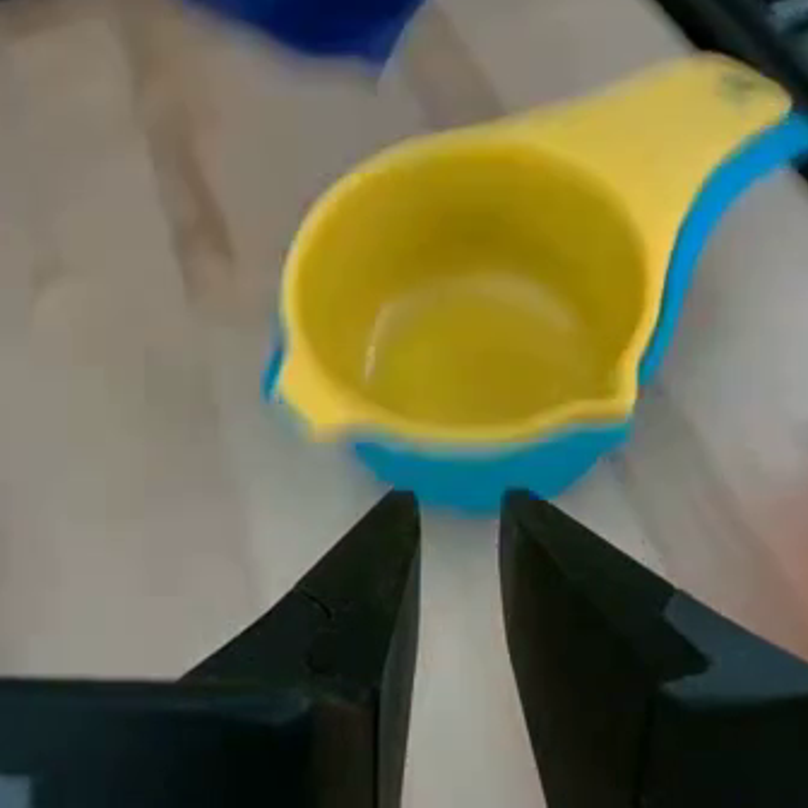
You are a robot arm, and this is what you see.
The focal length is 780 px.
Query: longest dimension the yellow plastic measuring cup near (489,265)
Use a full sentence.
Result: The maximum extent of the yellow plastic measuring cup near (489,265) is roughly 11.2 centimeters.
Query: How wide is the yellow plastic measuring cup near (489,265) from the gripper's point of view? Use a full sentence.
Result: The yellow plastic measuring cup near (489,265) measures 7.8 centimeters across.
